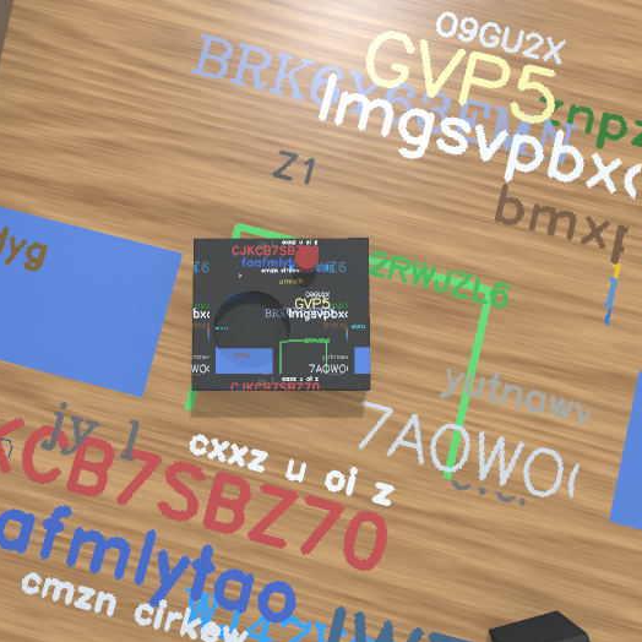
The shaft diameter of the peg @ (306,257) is 0.9 centimetres.
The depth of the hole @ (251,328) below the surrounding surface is 0.6 centimetres.
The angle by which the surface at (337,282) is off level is 0 degrees.
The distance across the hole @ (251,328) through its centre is 3.0 centimetres.
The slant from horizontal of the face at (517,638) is 90 degrees.
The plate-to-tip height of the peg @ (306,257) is 0.8 centimetres.
